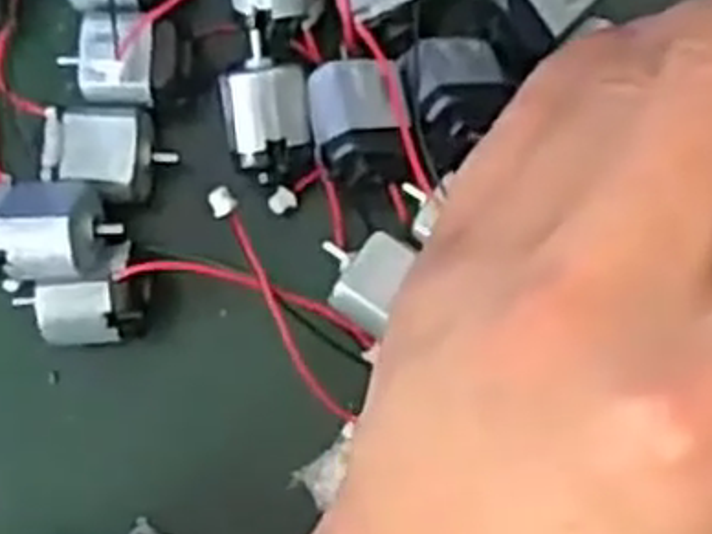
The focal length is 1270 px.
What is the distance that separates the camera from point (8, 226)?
24.9cm

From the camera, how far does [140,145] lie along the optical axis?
0.261 metres

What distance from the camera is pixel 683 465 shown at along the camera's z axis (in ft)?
0.496

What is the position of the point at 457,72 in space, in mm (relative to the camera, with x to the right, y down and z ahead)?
(20, -38, 252)

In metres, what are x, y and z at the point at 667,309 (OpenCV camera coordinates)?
(0.039, 0.005, 0.161)

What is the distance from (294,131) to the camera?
0.839 ft

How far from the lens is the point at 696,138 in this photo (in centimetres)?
16.8

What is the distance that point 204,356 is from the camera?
0.278 meters

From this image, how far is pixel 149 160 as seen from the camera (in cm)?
26.5

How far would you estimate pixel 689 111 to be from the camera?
0.555 ft

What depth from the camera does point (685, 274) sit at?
0.537 ft
